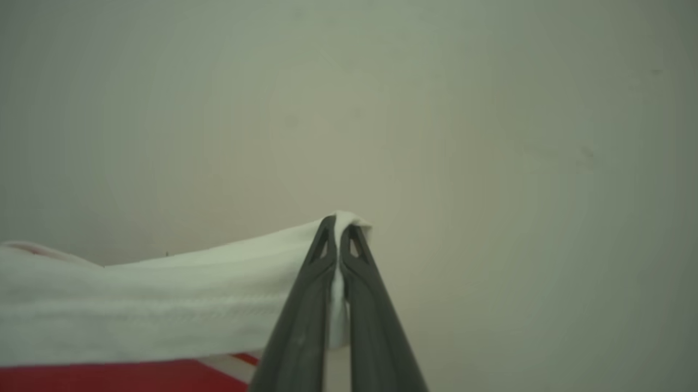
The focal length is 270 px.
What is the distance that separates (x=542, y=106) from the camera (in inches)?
11.44

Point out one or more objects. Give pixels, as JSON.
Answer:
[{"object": "garment", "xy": [164, 300]}]

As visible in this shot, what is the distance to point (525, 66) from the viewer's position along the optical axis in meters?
0.292

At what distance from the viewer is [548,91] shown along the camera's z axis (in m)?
0.289
